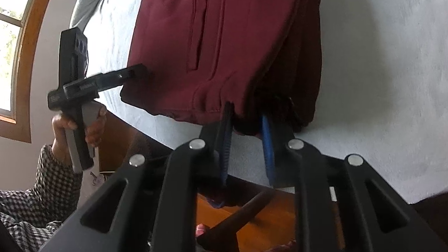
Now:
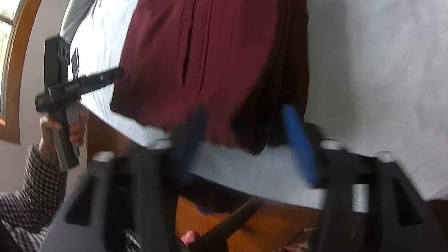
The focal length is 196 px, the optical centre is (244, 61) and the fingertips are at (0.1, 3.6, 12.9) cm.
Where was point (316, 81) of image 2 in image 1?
[328, 65]
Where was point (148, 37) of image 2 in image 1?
[160, 21]
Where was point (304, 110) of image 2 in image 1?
[316, 97]
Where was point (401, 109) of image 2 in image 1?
[415, 92]
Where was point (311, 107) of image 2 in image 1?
[323, 94]
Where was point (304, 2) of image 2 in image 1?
out of view
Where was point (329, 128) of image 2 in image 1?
[341, 115]
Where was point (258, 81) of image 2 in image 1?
[273, 63]
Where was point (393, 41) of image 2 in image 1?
[405, 22]
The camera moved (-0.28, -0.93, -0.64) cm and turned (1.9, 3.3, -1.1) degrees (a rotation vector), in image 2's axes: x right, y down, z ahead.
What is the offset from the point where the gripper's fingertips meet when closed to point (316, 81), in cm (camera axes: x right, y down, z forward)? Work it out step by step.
Same point in image 1: (328, 65)
Lens distortion: small
With the camera's turn undone = (328, 65) rotated by (-1.9, -3.3, 1.1) degrees = (315, 73)
Shift in y = 73 - 81 = -8 px, too small to triangulate
Depth by eye ≈ 18.7 cm
Right of the camera ≈ 7.2 cm
Down from the camera ≈ 2.0 cm
From the fingertips = (right, down, depth) - fingertips = (7.2, 2.0, 18.7) - (0.1, 3.6, 12.9) = (7.1, -1.6, 5.8) cm
Between the fingers? no
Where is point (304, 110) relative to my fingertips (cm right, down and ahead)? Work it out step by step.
Same point in image 1: (316, 97)
Lens distortion: small
With the camera's turn undone = (316, 97) rotated by (-1.9, -3.3, 1.1) degrees = (303, 104)
Shift in y = 104 - 110 = -6 px, too small to triangulate
Depth by eye ≈ 17.5 cm
Right of the camera ≈ 5.7 cm
Down from the camera ≈ 4.6 cm
From the fingertips = (right, down, depth) - fingertips = (5.7, 4.6, 17.5) - (0.1, 3.6, 12.9) = (5.6, 1.0, 4.6) cm
Between the fingers? no
